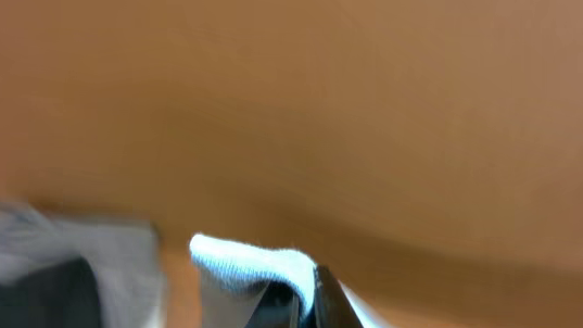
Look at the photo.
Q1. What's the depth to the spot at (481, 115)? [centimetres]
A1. Approx. 32.5 centimetres

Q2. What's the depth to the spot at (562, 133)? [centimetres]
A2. Approx. 32.6 centimetres

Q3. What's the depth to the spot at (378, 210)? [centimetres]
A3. Approx. 44.5 centimetres

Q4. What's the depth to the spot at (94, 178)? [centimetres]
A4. Approx. 48.4 centimetres

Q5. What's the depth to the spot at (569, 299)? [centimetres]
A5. Approx. 53.0 centimetres

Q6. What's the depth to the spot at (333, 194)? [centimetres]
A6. Approx. 43.7 centimetres

